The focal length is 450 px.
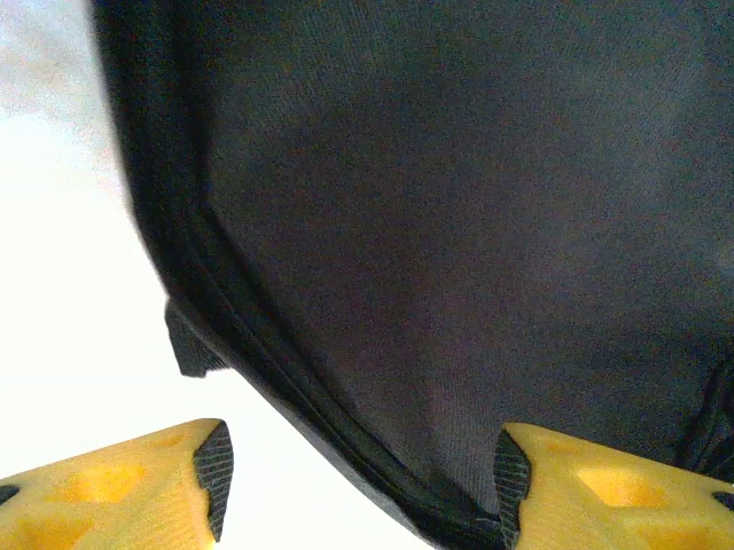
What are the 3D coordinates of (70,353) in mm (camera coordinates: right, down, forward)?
(-110, 28, 169)

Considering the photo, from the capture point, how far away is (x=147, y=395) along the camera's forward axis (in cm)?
18.5

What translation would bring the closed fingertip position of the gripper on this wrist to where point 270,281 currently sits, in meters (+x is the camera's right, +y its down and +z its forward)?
(-0.035, -0.033, 0.079)

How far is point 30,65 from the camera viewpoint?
14.4cm

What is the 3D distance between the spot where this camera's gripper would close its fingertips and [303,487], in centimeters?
15.2

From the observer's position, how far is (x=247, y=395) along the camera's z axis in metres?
0.201

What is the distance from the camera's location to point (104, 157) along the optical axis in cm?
15.8

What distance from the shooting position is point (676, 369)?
0.213 m

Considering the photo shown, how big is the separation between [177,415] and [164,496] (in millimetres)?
138

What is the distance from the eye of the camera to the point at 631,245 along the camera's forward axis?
0.636ft

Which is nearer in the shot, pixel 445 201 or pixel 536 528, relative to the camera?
pixel 536 528

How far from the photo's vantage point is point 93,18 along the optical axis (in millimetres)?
147

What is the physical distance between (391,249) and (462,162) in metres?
0.043

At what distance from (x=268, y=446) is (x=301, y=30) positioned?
0.573ft

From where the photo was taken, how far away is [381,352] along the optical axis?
0.620 ft

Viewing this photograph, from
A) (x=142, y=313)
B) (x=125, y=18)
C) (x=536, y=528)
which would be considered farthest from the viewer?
(x=142, y=313)

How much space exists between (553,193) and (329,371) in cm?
11.6

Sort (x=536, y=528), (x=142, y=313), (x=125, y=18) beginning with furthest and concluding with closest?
(x=142, y=313) → (x=125, y=18) → (x=536, y=528)

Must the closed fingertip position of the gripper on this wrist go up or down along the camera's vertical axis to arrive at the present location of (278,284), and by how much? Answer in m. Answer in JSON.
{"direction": "up", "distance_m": 0.032}

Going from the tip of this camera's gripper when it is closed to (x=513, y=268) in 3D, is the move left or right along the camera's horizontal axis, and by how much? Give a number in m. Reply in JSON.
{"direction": "right", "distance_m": 0.064}

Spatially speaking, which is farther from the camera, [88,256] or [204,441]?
[88,256]

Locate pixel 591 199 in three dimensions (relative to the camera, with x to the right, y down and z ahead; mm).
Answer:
(96, -33, 185)

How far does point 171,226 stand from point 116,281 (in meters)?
0.034

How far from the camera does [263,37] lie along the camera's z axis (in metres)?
0.148

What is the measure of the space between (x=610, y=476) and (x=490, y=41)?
0.470 feet

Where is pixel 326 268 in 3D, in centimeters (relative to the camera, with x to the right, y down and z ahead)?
(-1.3, -0.4, 17.6)
